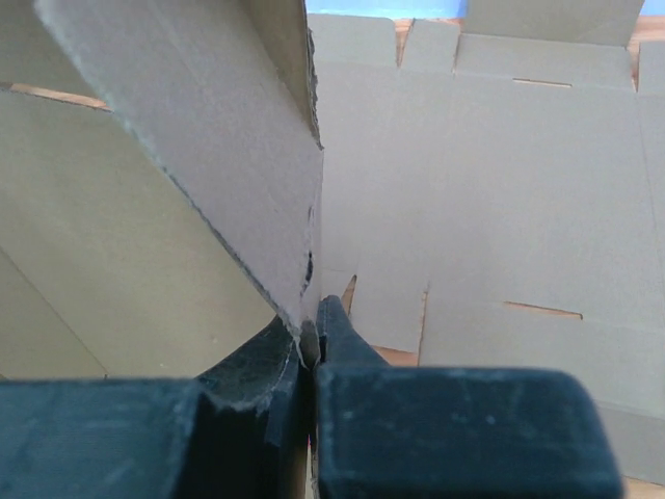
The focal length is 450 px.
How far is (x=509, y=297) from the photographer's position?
13.94 inches

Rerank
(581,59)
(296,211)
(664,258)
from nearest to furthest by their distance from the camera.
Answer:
(296,211), (664,258), (581,59)

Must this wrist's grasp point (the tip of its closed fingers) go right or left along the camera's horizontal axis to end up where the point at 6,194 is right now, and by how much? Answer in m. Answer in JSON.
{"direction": "left", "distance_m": 0.136}

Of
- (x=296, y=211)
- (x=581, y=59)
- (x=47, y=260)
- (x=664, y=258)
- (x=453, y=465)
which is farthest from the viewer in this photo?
(x=581, y=59)

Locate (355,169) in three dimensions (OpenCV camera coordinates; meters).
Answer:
(0.022, -0.075, 0.422)

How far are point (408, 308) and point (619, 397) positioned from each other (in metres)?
0.160

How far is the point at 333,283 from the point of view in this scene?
368 mm

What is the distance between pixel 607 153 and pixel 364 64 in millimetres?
260

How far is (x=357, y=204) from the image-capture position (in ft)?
1.325

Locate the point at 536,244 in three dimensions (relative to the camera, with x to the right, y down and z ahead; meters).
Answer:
(0.172, -0.004, 0.374)

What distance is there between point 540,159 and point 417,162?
0.378ft

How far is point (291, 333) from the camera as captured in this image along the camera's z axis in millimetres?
98

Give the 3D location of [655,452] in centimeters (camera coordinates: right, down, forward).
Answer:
(21.3, 13.4, 29.1)

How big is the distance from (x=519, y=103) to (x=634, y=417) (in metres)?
0.301

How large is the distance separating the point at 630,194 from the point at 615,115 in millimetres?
95

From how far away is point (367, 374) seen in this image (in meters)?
0.035

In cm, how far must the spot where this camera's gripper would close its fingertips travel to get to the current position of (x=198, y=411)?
11.1

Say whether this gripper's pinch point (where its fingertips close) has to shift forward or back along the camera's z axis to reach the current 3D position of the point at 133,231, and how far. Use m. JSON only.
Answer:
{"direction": "forward", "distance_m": 0.042}

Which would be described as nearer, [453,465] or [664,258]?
[453,465]

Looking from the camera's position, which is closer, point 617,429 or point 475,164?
point 617,429

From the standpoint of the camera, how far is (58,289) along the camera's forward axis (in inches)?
9.15

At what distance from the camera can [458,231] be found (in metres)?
0.385

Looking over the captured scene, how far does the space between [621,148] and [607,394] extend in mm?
235

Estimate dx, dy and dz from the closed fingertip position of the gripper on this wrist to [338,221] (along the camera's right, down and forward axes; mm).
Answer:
(10, -42, 247)

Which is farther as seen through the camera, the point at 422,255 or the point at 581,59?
the point at 581,59

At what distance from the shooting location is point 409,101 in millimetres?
458

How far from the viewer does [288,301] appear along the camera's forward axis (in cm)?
9.5
